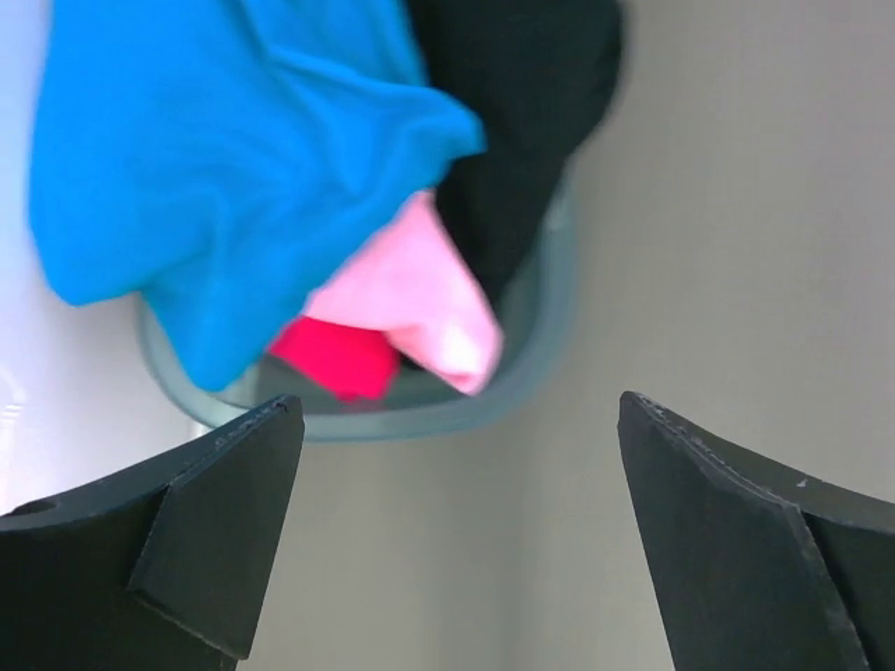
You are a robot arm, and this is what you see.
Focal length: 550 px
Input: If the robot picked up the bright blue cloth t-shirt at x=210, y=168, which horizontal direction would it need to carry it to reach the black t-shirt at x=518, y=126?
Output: right
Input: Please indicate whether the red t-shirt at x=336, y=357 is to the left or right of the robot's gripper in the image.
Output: left
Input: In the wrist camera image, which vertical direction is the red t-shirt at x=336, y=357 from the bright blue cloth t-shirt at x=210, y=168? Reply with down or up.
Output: down
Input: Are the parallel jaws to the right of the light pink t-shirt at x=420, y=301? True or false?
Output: true
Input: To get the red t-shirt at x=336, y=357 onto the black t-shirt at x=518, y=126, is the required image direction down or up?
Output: up
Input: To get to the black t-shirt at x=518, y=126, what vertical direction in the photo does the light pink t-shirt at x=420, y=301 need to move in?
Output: up
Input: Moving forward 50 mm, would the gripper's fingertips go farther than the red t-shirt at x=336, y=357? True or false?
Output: false
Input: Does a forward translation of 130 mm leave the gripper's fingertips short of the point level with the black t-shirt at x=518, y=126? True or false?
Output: true
